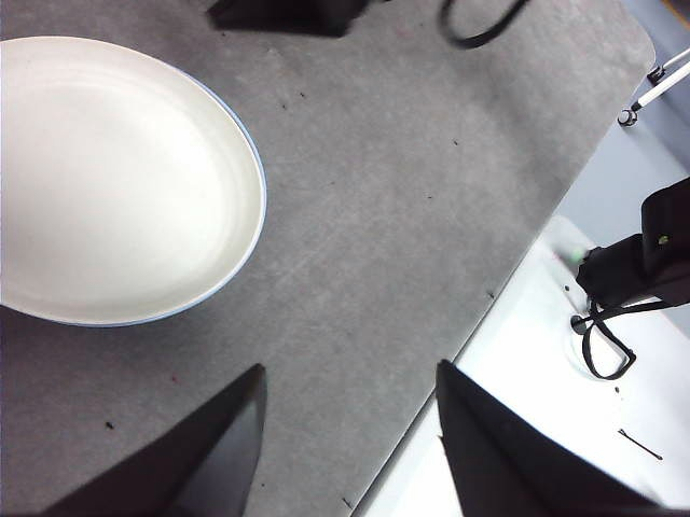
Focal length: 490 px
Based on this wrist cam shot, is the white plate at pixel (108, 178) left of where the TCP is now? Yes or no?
yes
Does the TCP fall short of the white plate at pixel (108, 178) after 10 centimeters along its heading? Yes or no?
yes
